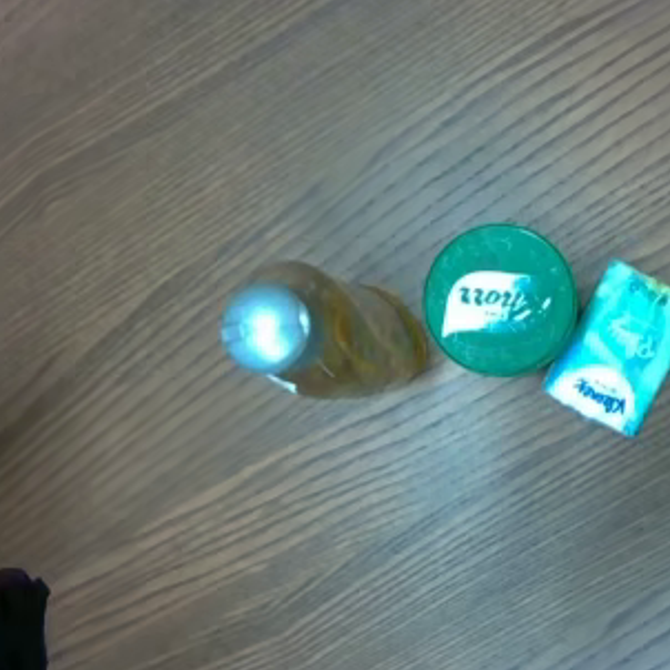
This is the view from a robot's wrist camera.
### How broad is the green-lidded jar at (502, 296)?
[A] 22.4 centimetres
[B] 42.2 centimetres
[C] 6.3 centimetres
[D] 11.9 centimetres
C

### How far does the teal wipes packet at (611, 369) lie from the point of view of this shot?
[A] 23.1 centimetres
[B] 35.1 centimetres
B

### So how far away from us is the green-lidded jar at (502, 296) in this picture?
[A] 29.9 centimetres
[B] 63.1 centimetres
A

